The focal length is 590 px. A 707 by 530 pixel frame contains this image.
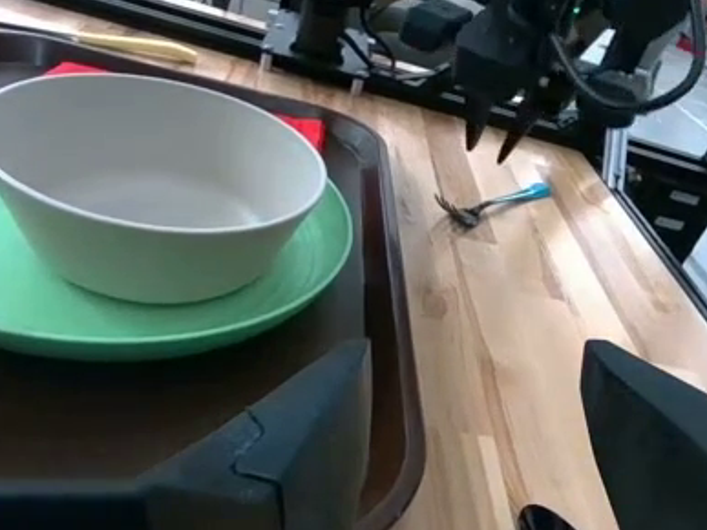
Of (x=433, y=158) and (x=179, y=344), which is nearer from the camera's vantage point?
(x=179, y=344)

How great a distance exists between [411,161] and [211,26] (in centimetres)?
34.9

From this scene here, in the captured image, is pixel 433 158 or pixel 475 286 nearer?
pixel 475 286

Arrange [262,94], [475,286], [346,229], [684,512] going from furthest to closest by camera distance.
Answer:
[262,94]
[475,286]
[346,229]
[684,512]

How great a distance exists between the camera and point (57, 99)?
35.9 cm

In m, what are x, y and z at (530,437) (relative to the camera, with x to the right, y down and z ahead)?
(0.098, 0.096, 0.317)

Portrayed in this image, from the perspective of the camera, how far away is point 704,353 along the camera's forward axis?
0.430 m

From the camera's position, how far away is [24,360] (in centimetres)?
28.9

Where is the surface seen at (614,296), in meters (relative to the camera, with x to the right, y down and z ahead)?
(0.219, 0.027, 0.471)

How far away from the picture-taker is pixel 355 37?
821mm

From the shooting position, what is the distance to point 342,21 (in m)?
0.716

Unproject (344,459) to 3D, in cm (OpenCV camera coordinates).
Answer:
(-0.1, 2.7, 8.2)

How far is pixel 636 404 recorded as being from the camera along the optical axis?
0.077 m

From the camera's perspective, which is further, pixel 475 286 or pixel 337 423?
pixel 475 286

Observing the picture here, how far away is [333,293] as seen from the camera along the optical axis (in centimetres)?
38.5

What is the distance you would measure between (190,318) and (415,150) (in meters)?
0.379

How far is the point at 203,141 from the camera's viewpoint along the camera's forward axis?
40.5cm

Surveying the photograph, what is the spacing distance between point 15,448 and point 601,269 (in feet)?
1.458

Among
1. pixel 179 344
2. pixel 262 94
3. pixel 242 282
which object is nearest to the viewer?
pixel 179 344

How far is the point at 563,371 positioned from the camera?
372mm

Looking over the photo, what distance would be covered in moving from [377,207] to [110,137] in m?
0.190

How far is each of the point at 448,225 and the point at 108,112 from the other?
0.883 ft

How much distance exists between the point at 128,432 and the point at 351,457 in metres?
0.210
